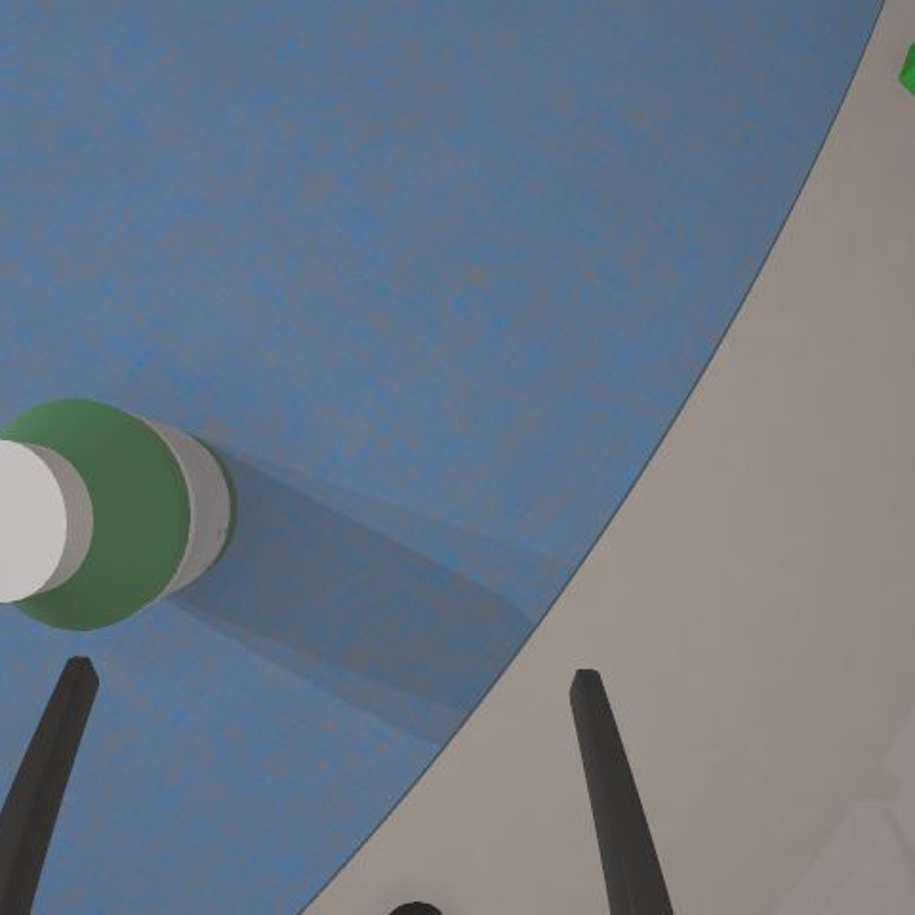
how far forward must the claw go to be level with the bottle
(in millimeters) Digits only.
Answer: 17
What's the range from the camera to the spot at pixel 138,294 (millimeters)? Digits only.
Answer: 224
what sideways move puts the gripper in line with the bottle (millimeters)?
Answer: 46 to the left
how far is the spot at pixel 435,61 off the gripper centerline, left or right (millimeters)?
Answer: 30 to the right
